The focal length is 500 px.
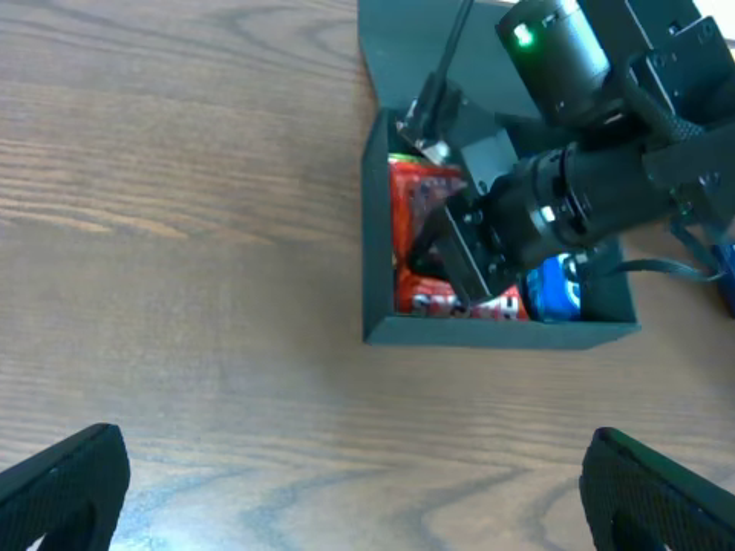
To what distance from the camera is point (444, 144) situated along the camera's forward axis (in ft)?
0.981

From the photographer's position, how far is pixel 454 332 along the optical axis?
0.378 m

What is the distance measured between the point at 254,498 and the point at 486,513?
175 millimetres

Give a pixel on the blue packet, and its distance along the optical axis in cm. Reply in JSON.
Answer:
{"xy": [555, 288], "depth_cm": 41.8}

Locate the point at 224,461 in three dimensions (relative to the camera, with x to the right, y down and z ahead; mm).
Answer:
(-104, 136, 357)

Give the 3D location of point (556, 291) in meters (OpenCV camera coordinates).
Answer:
(0.156, 0.013, 0.417)

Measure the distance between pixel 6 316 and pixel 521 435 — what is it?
413 mm

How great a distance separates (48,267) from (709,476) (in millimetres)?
574

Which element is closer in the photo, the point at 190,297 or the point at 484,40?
the point at 190,297

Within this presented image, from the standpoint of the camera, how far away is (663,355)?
1.522ft

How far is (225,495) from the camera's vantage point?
350 mm

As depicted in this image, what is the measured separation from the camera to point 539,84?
231mm

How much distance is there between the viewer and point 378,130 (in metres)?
0.407

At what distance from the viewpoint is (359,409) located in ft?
1.283

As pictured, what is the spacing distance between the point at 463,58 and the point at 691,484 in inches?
20.50

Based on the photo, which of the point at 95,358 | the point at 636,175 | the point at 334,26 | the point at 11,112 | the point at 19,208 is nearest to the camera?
the point at 636,175

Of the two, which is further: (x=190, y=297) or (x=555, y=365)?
(x=555, y=365)

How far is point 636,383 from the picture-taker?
0.448 metres
